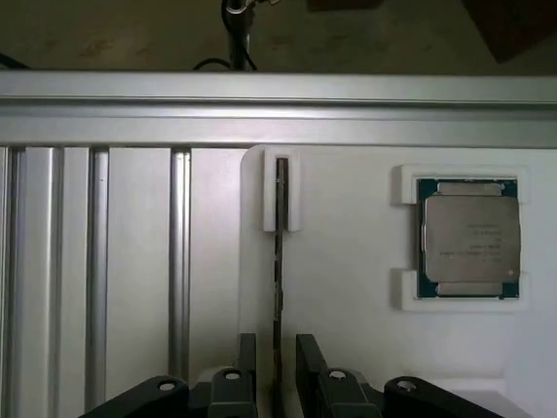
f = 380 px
Operator: In this picture, how far from the camera is the square silver processor chip? A rough figure will do. Spell it out.
Robot: One hundred sixty-six millimetres.
Operator: What would you say the width of the square silver processor chip is? A rough figure will do. Spell it out.
Robot: Forty-three millimetres.
